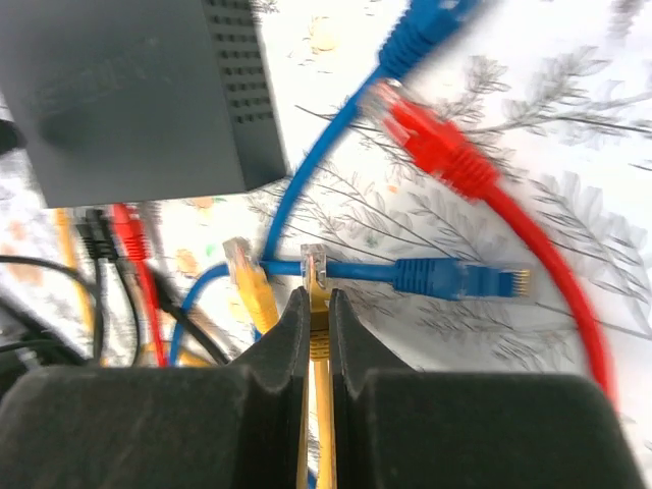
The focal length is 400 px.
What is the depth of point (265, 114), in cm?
14.1
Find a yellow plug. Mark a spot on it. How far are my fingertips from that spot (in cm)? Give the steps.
Where the fingertips would meet: at (322, 300), depth ≈ 14.9 cm
Yellow plug: at (250, 279), depth ≈ 15.4 cm
Forward = object depth - fingertip depth = 15.4 - 14.9 = 0.5 cm
Right of the fingertips ≈ -2.8 cm
Down from the fingertips ≈ -0.7 cm
Straight-line distance = √(forward² + right² + down²) = √(0.5² + (-2.8)² + (-0.7)²) = 2.9 cm
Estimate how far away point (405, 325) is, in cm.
14.8
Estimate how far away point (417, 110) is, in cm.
10.9
